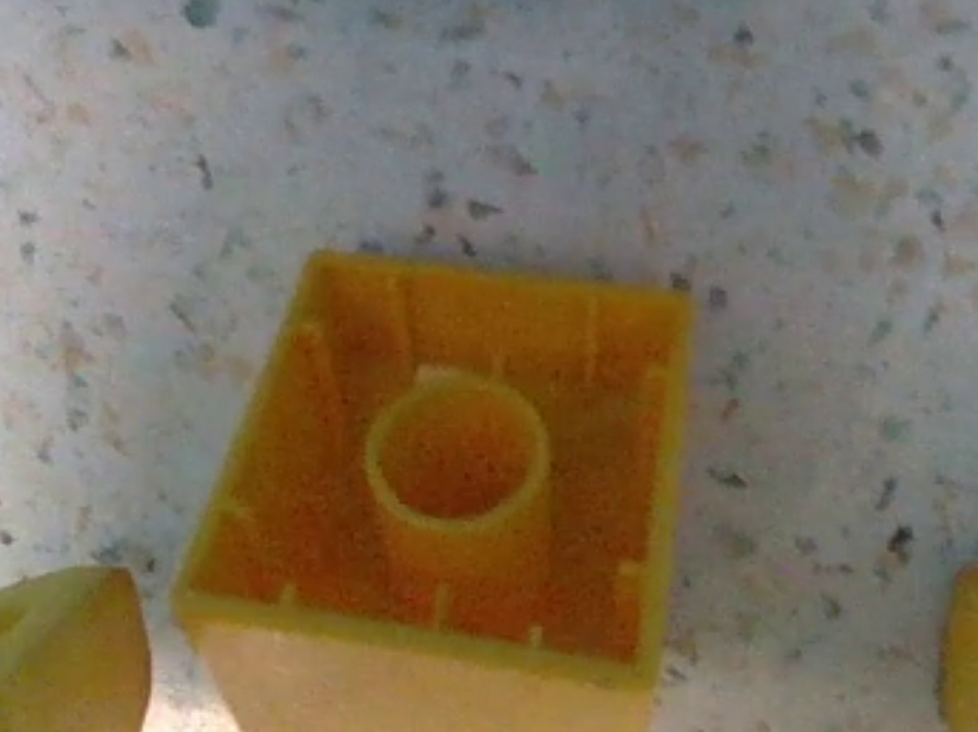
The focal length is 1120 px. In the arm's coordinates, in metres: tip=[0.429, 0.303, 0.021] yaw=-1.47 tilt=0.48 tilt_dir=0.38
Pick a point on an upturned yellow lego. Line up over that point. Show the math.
Upturned yellow lego: at (451, 528)
Spot straight below the gripper: (542, 624)
Error right in the picture ≈ -0.004 m
Error up in the picture ≈ 0.013 m
Picture right, in the arm's axes = (cos(yaw), sin(yaw)) = (cos(-1.47), sin(-1.47)) = (0.101, -0.995)
Picture up, in the arm's axes = (-sin(yaw), cos(yaw)) = (0.995, 0.101)
Move = error right × picture right + error up × picture up = -0.004 × (0.101, -0.995) + 0.013 × (0.995, 0.101) = (0.013, 0.005) m
New position = tip + move = (0.429, 0.303) + (0.013, 0.005) = (0.442, 0.308) m
Distance to move = √(0.013² + 0.005²) = 0.014 m
Lined up before moving (within 0.02 m)? 0.014 < 0.02, so yes
